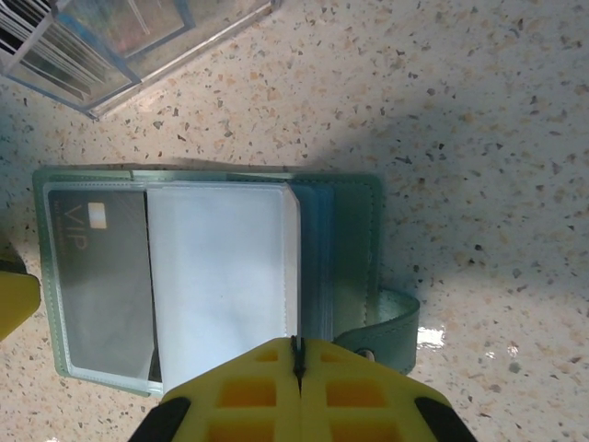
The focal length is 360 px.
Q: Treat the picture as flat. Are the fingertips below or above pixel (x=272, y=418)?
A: The fingertips appear above pixel (x=272, y=418) in the picture.
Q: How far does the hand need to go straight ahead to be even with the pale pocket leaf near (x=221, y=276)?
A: I'd say 47 mm.
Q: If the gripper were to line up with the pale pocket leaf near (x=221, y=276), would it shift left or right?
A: Left!
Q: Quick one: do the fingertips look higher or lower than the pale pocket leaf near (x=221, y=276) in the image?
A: In the image, the fingertips appear lower than the pale pocket leaf near (x=221, y=276).
